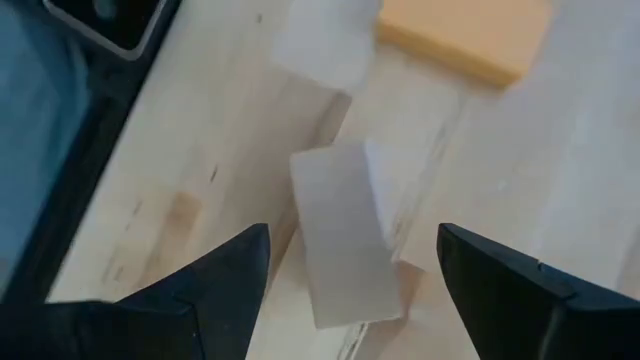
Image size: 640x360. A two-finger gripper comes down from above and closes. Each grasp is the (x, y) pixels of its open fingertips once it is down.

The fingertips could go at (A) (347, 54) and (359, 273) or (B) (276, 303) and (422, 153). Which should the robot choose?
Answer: B

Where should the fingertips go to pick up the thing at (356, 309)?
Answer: [[285, 237], [411, 216]]

